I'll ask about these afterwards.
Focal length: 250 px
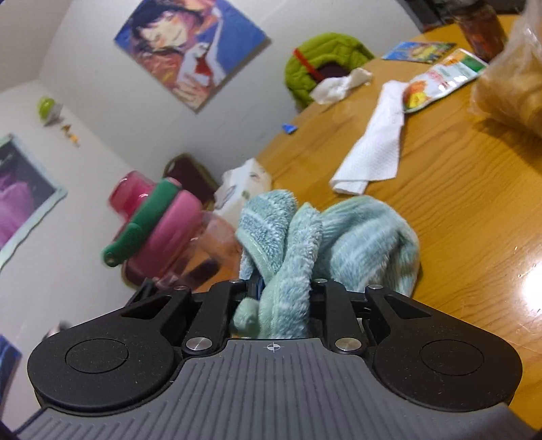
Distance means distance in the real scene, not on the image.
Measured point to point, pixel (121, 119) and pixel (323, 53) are 163.8 cm apart.
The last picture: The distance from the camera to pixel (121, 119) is 169.8 cm.
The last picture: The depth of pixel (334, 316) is 6.8 cm.
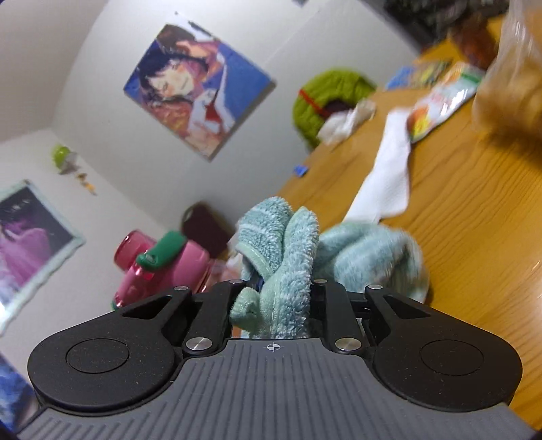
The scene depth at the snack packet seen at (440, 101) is 27.6 cm.
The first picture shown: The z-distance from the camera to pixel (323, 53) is 119.7 cm.
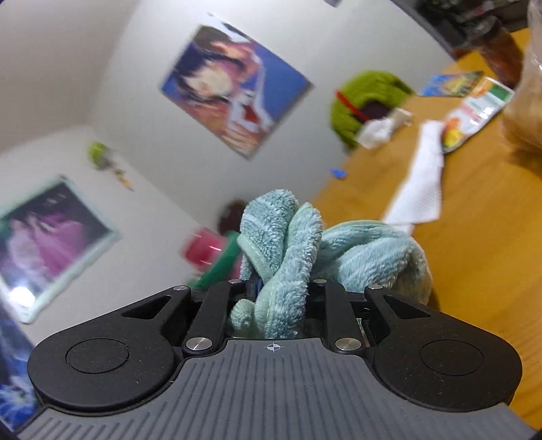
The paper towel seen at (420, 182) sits 29.4 cm from the camera.
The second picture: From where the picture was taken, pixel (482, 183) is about 16.1 cm away.
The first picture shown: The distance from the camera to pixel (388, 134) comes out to 27.4 cm.
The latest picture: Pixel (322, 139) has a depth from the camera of 168.7 cm.
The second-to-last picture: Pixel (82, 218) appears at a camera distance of 151.6 cm.
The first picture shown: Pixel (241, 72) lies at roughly 148.4 cm from the camera.
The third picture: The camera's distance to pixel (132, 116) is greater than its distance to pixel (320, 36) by 58.1 cm.
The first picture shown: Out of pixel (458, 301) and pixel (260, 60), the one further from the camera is pixel (260, 60).
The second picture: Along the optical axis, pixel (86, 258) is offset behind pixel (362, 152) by 91.6 cm.
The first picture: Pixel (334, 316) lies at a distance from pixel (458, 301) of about 11.7 cm.
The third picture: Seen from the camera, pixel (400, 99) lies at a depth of 121.1 cm.
